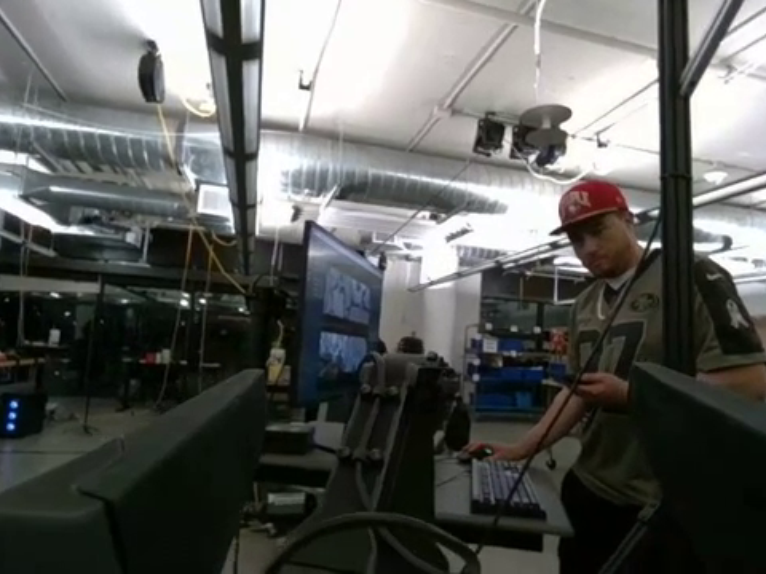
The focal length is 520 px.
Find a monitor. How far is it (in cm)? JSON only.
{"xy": [340, 279], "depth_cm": 137.2}
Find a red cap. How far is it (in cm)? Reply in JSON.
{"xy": [596, 192], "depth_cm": 126.2}
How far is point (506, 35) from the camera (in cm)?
314.1
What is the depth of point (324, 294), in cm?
126.9
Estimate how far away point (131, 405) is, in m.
5.694
